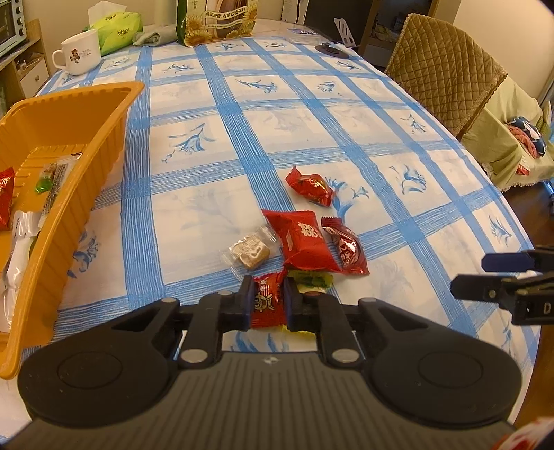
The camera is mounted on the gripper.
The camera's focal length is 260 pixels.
Would the right arm have the shorter reach to the mug, if arms stood at the photo's left and right edges?
no
If you covered the half of the photo that does show the mug, which half would stay visible, left or right?
right
Would the mug need a longer hook than the small red candy at pixel [312, 186] to pull it in to the camera?
yes
